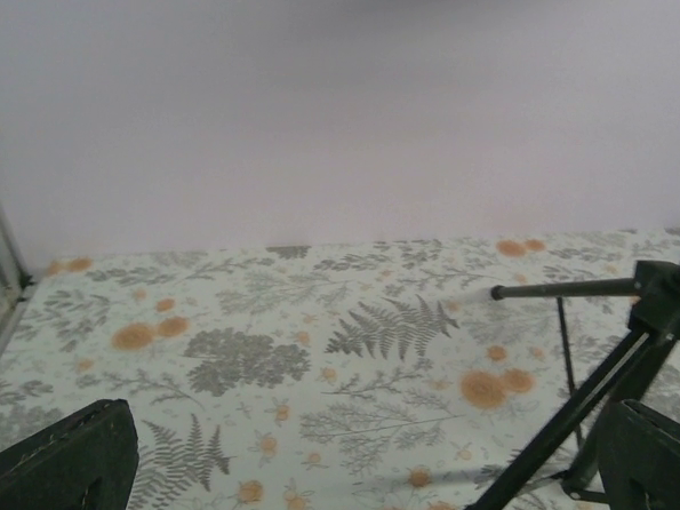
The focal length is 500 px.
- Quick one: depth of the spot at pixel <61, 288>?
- Around 0.585 meters.
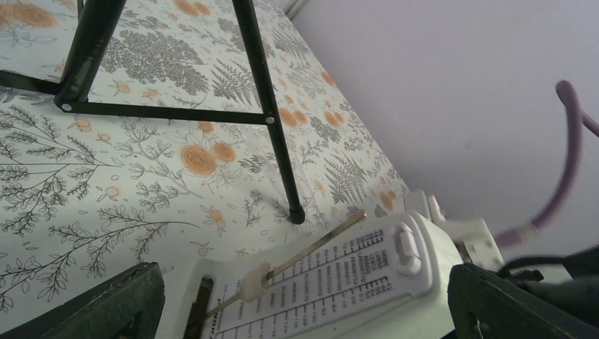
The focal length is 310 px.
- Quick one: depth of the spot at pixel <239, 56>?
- Around 0.518 meters.
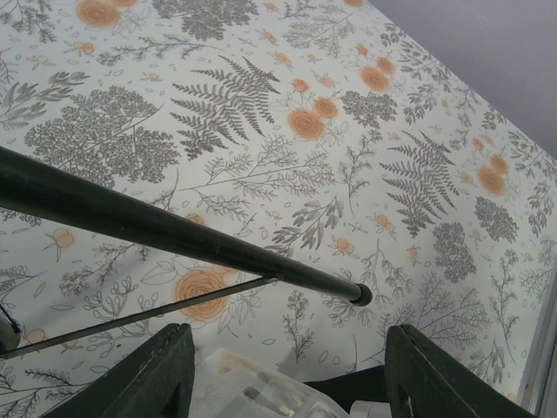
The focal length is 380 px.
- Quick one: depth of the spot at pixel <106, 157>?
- Around 0.310 meters.
